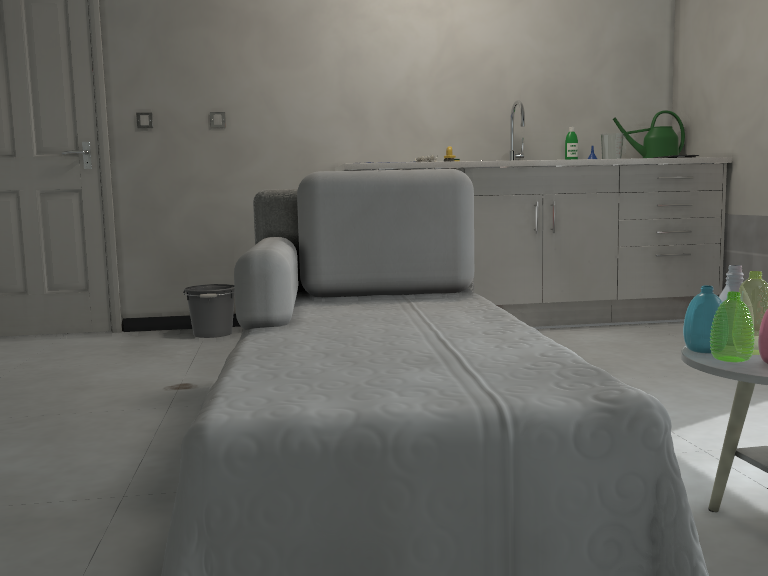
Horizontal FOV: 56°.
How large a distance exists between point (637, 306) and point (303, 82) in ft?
7.478

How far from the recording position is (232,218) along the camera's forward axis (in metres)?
4.193

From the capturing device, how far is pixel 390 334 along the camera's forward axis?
1941 mm

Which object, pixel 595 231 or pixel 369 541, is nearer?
pixel 369 541

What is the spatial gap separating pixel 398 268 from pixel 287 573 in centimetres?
156.3

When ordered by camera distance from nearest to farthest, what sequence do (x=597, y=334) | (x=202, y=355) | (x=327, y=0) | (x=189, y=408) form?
(x=189, y=408) → (x=202, y=355) → (x=597, y=334) → (x=327, y=0)

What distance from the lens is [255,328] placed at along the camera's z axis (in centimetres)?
207.3

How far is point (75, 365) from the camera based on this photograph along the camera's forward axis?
3.349 m

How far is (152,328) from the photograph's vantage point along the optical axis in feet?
13.751

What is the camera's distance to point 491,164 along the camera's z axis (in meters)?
3.731

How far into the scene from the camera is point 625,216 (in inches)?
154.10

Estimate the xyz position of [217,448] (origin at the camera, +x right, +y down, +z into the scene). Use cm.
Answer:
(-27.1, 26.2, 118.2)

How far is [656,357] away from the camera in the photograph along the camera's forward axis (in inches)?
127.64

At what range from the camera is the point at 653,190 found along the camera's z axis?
154.31 inches

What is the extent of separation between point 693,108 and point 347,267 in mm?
2735

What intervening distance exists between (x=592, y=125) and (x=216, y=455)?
12.552 ft

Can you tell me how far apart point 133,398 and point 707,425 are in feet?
6.683

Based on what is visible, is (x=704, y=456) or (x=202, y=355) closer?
(x=704, y=456)

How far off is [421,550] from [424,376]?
0.371 meters

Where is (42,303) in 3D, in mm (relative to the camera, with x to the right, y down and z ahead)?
(-1929, 88, 4094)

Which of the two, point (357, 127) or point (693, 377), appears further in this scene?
point (357, 127)

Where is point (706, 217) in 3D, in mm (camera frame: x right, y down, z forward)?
(1828, -400, 4107)

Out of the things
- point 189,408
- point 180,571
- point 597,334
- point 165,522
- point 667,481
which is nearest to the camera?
point 180,571
